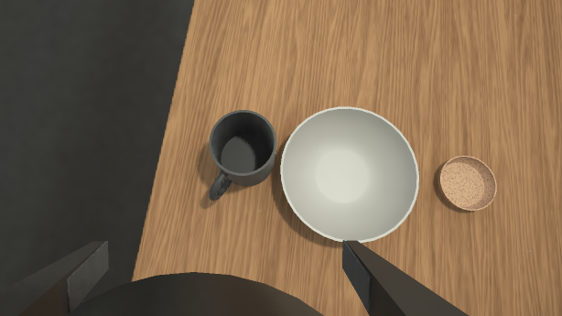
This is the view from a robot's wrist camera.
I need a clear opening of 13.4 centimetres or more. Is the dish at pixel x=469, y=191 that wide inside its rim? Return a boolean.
False

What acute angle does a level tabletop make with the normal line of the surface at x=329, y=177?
90 degrees

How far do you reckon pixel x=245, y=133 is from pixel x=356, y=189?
17.8 centimetres

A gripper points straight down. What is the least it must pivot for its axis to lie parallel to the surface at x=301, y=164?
52 degrees

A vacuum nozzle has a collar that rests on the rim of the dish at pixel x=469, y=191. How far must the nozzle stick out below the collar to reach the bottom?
1.7 centimetres

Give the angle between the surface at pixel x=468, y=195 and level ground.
0 degrees

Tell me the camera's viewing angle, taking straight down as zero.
12 degrees

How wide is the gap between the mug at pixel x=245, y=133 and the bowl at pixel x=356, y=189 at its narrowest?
0.9 centimetres

